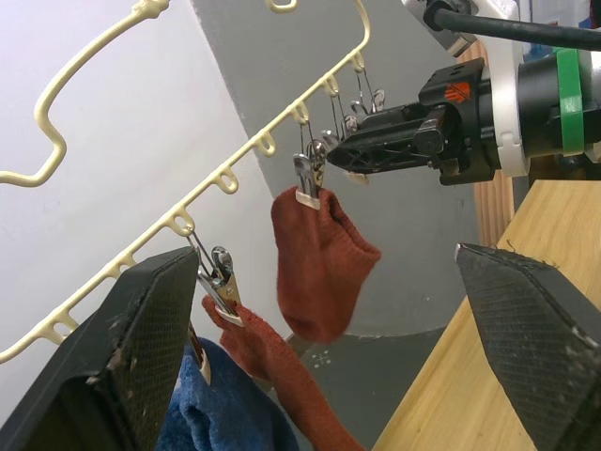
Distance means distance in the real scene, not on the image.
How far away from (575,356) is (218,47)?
987 mm

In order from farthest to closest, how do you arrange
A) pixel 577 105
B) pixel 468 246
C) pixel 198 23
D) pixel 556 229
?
pixel 198 23 > pixel 556 229 > pixel 577 105 > pixel 468 246

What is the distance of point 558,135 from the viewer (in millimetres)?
165

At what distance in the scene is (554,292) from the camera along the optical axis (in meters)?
0.07

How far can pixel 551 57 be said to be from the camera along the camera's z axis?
0.17 m

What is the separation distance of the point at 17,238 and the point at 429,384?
2.619ft

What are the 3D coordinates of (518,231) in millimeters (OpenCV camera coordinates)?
(273, 11, 438)

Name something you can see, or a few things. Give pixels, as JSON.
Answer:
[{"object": "clipped rust socks", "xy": [319, 258]}, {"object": "clip", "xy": [378, 98]}]

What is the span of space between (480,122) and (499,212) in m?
0.36

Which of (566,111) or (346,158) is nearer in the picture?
(566,111)

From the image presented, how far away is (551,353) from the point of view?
0.07m

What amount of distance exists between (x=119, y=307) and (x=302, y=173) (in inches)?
6.71

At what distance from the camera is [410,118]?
196 mm

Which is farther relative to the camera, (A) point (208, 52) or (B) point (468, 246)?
(A) point (208, 52)

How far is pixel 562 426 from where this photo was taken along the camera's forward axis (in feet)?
0.21

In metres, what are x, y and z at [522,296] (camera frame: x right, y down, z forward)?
(0.047, 0.015, 0.074)

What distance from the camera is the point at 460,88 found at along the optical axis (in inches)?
7.05

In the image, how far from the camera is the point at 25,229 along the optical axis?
2.436 feet
